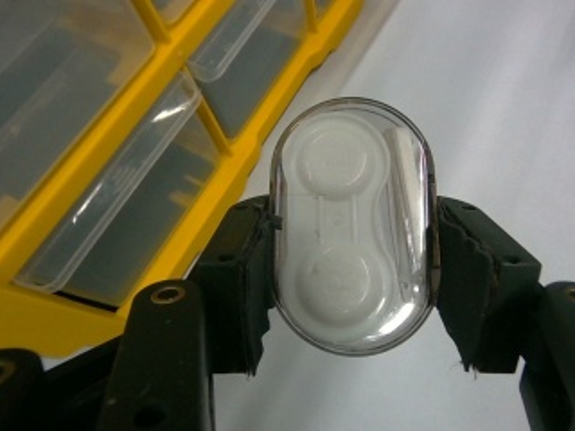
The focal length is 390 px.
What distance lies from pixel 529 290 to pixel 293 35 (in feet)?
0.866

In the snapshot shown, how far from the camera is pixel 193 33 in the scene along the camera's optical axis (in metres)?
0.185

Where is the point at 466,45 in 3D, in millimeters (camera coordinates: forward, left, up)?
(302, -144, 136)

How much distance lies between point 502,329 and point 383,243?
0.027m

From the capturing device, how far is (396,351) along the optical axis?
0.220 m

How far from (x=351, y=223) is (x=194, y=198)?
185mm

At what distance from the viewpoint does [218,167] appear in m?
0.261

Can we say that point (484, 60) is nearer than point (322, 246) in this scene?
No

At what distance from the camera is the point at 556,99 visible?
0.885 ft

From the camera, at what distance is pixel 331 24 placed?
0.300 m

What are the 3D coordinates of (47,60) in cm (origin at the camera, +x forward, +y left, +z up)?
(14.4, 8.5, 5.5)

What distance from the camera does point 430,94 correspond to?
289 millimetres

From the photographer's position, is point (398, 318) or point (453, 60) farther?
point (453, 60)

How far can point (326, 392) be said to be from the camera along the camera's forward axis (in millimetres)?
218

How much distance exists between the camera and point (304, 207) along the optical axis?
0.085 metres

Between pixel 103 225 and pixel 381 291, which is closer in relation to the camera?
pixel 381 291

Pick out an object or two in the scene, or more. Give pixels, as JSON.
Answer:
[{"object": "clear oval case", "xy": [351, 225]}]

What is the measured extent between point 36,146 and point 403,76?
0.251 meters
